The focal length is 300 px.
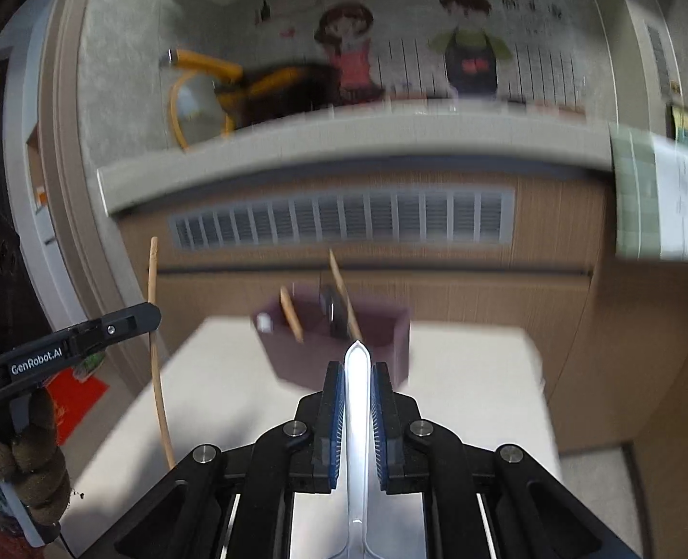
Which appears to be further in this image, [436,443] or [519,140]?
[519,140]

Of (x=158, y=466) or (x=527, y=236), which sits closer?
(x=158, y=466)

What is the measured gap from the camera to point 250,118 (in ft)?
1.901

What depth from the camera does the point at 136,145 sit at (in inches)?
22.14

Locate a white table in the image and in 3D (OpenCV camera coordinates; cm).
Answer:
(479, 382), at (17.5, 13.3, 33.8)

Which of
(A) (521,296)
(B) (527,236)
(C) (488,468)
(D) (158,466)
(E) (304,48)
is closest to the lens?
(C) (488,468)

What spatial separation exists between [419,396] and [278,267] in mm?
302

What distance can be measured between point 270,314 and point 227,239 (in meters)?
0.185

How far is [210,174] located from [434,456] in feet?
1.528

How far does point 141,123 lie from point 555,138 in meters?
0.875

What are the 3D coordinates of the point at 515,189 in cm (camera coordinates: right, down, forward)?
(22.2, -12.1, 32.9)

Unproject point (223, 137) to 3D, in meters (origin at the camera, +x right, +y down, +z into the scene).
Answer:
(-0.363, -0.428, 0.762)

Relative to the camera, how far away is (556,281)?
365 millimetres

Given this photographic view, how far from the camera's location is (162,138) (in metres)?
0.640

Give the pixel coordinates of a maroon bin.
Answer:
[383, 339]

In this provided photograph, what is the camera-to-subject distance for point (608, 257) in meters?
0.314

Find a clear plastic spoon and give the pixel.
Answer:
(357, 450)

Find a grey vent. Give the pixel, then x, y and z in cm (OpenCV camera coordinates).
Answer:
[344,221], at (0.1, -8.2, 41.6)

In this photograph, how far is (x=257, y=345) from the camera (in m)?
0.475

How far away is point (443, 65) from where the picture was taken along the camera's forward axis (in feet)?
2.260

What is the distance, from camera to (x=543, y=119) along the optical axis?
256 mm
